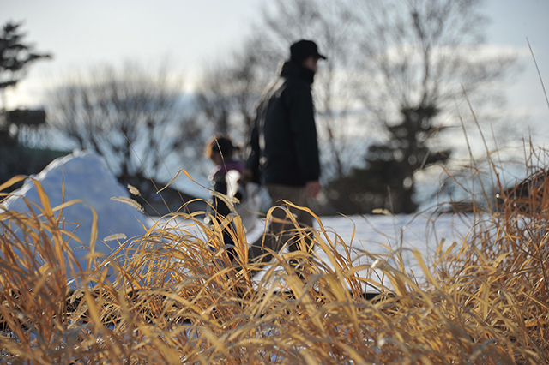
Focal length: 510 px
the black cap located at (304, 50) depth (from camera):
149.0 in
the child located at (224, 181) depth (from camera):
166.8 in
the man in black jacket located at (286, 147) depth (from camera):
143.3 in
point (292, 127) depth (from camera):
141.7 in
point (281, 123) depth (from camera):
143.2 in
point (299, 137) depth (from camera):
140.9 in
